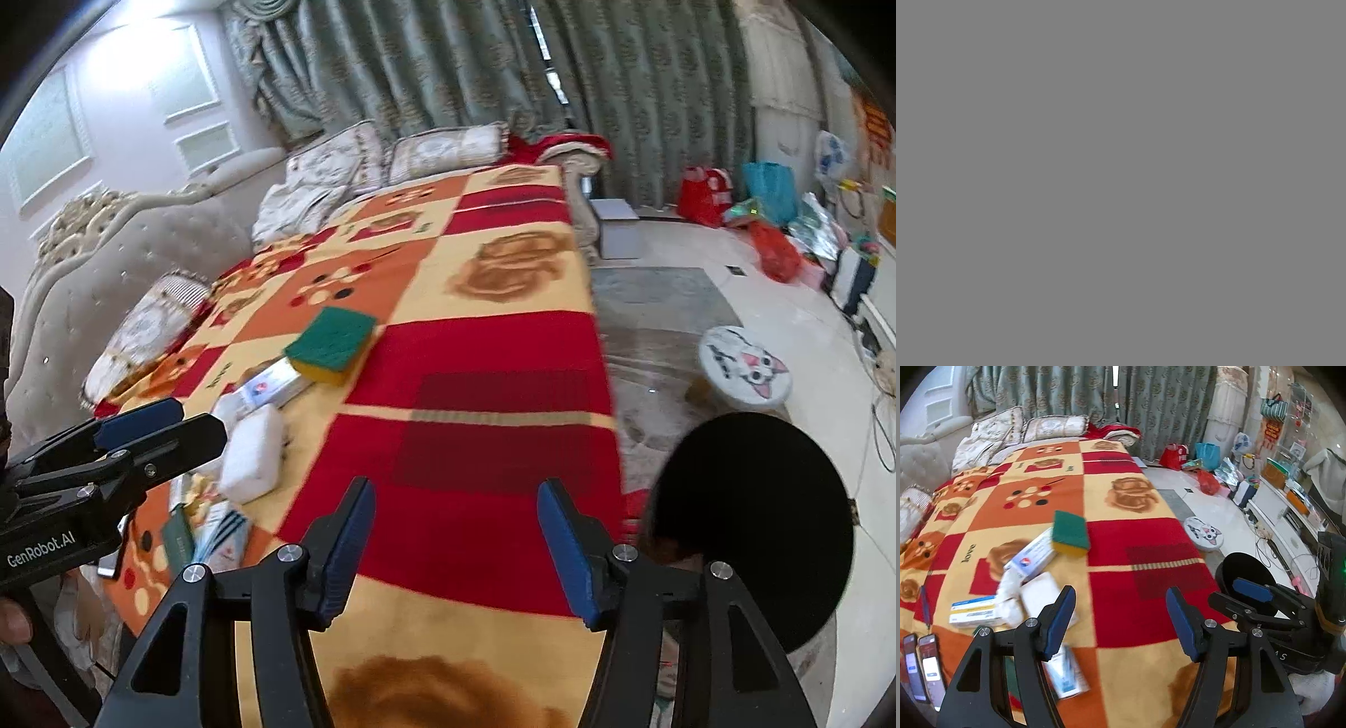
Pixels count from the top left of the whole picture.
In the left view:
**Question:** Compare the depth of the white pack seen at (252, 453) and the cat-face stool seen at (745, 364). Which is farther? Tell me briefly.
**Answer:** The cat-face stool lies farther out.

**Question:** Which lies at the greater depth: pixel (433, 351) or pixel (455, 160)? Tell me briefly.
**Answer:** The more distant is pixel (455, 160).

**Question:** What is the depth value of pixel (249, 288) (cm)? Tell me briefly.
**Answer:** Approximately 97.9 cm.

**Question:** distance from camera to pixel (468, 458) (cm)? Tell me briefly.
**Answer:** Pixel (468, 458) sits about 24.2 cm away.

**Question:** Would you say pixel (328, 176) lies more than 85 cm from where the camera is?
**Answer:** yes

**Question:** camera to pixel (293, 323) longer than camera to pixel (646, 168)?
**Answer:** no

